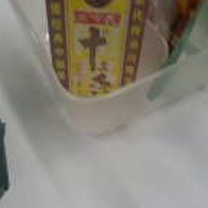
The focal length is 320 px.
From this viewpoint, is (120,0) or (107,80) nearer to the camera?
(120,0)

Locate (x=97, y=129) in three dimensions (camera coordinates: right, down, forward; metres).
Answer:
(-0.004, 0.018, 0.219)

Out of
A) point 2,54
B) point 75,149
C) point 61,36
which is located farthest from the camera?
point 2,54

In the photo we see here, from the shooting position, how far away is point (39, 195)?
20.5 centimetres

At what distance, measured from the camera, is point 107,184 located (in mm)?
206

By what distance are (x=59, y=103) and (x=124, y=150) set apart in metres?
0.069

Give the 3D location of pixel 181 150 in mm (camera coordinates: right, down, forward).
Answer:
(55, 33, 217)

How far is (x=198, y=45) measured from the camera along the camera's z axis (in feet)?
0.901

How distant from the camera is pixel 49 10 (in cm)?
18.6

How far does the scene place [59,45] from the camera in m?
0.205

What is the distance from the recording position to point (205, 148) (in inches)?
8.53

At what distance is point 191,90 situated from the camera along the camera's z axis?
243mm

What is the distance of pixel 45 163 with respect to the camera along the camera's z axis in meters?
0.220

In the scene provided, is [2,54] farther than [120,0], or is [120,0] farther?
[2,54]

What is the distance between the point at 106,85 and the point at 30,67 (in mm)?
85

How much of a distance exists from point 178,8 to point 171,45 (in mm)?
25

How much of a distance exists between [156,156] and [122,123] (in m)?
0.034

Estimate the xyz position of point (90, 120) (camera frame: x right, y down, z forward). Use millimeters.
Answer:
(-9, 11, 207)

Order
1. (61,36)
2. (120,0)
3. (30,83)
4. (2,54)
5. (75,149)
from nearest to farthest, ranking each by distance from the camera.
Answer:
(120,0) → (61,36) → (75,149) → (30,83) → (2,54)

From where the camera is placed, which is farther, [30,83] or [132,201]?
[30,83]

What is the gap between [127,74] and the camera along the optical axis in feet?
0.721

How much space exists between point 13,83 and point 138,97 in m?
0.119

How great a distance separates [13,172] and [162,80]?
0.387ft
